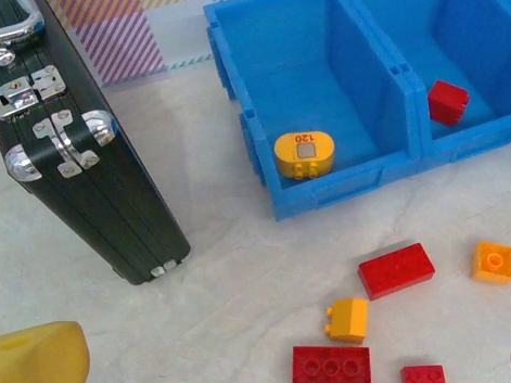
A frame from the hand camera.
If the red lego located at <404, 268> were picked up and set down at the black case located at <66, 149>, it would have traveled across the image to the left.
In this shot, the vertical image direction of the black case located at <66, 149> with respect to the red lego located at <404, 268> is up.
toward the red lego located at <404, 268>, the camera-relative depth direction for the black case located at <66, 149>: farther
